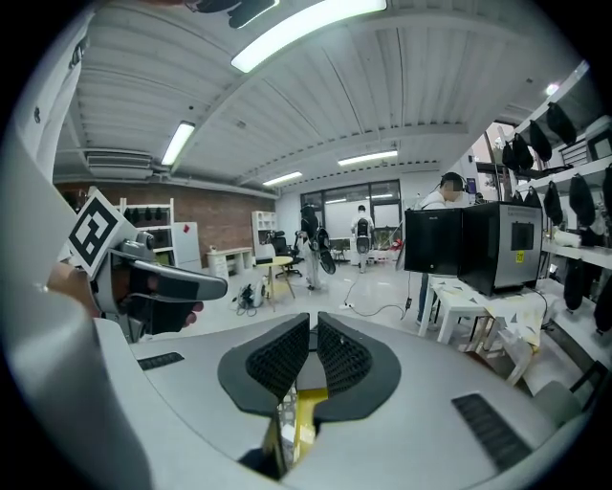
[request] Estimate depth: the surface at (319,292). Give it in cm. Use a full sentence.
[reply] Along the camera's viewing axis, the surface at (319,292) is 259.2 cm out.
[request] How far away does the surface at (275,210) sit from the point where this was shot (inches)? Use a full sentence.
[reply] Along the camera's viewing axis, the surface at (275,210) is 230.4 in out.
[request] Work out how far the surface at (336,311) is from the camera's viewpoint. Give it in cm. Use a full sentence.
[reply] From the viewpoint of this photo, the surface at (336,311) is 190.8 cm away.
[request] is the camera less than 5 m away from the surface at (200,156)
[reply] yes
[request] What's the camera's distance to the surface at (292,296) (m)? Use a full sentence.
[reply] Relative to the camera, the surface at (292,296) sits at a depth of 2.507 m.
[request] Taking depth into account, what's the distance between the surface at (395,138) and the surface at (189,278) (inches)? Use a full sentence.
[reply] Measured in 3D, the distance from the surface at (395,138) to the surface at (189,278) is 124.1 in.
